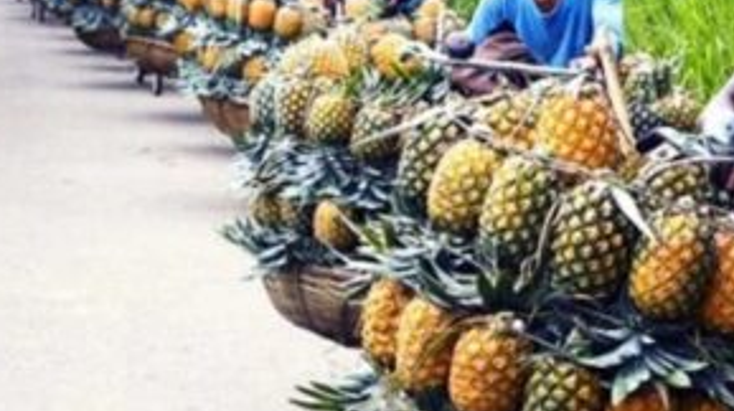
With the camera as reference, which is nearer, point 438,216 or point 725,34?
point 438,216

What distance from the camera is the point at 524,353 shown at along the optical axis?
434cm

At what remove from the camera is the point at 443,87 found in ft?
21.9

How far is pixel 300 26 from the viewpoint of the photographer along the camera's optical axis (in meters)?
12.5

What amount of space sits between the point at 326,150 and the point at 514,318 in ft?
9.03

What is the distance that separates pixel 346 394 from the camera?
494 cm

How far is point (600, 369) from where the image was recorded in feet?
14.0

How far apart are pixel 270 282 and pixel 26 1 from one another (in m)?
31.8

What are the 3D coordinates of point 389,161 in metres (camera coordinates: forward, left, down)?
(6.89, -0.07, -0.14)

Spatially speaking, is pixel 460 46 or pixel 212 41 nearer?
pixel 460 46

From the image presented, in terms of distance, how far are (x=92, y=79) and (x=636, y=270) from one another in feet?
61.2

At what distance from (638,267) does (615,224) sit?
0.33ft

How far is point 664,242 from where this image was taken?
4.18 m

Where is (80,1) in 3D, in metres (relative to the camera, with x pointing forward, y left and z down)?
(22.25, 2.86, -2.04)

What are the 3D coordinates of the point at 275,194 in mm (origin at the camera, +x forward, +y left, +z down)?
(7298, 301, -37)

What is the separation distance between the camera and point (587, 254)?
4.25m

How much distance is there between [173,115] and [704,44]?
1058cm

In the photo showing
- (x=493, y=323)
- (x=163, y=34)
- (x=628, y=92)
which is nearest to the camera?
(x=493, y=323)

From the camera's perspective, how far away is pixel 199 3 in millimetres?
14653

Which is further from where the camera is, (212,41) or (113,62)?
(113,62)

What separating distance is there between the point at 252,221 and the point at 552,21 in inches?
50.4

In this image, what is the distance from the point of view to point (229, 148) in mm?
16288

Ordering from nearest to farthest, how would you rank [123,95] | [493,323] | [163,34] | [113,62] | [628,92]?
[493,323]
[628,92]
[163,34]
[123,95]
[113,62]
